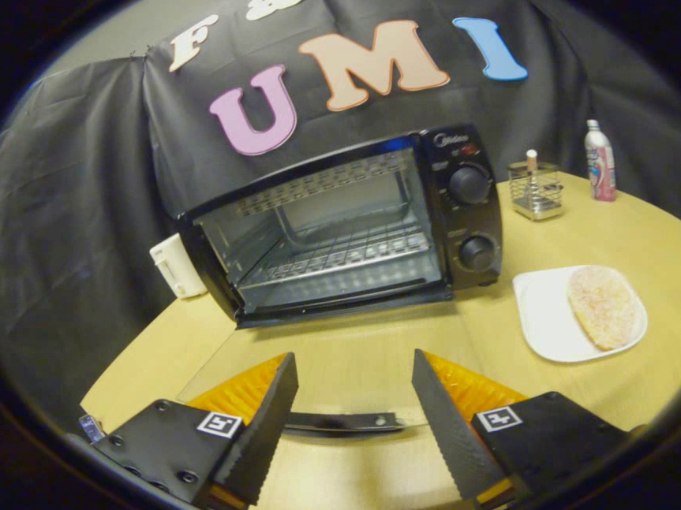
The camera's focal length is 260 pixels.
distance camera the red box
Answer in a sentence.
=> I can't find the red box in this picture.
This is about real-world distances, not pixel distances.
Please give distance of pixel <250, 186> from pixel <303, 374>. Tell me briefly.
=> Looks like 22.0 cm.
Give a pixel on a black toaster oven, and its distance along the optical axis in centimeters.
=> <469, 198>, 19.6 cm
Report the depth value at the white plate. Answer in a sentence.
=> The white plate sits about 18.2 cm away.
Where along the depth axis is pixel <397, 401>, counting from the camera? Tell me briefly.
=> 17.3 cm.
